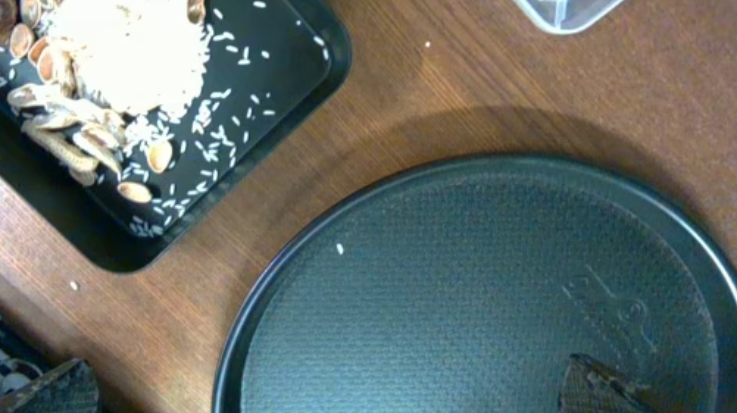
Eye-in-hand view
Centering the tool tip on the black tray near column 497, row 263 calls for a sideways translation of 0.107 metres right.
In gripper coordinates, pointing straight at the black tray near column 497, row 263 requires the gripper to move down.
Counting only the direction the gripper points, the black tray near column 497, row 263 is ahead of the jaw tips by 0.196 metres.
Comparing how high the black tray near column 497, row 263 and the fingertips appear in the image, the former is higher.
